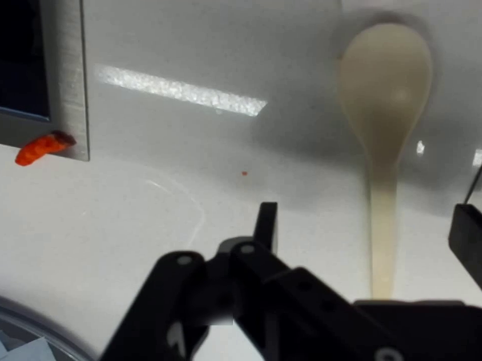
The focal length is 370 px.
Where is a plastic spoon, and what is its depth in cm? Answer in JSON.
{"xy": [387, 75], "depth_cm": 14.5}
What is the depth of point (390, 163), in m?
0.162
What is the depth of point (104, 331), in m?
0.228
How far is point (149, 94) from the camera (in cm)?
16.2
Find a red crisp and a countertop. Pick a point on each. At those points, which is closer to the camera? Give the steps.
Red crisp: pixel (45, 147), depth ~ 17.0 cm
Countertop: pixel (72, 221), depth ~ 19.5 cm
Depths: 17.0 < 19.5
Closer: red crisp
